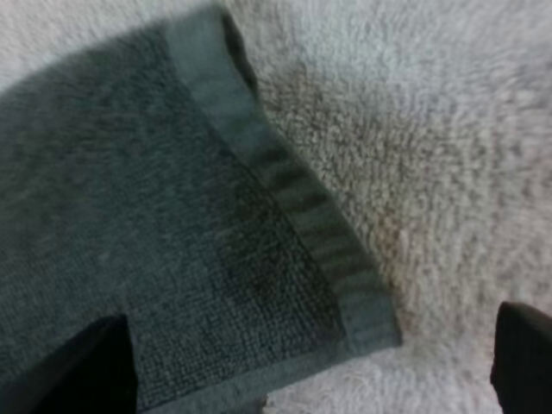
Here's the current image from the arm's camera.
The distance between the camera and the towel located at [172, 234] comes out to 13.7 cm.
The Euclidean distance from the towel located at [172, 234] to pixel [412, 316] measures 6.7 cm.
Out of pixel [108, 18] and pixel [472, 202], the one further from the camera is pixel [108, 18].
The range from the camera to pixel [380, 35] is 12.9 cm.
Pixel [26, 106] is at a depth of 15.0 cm.
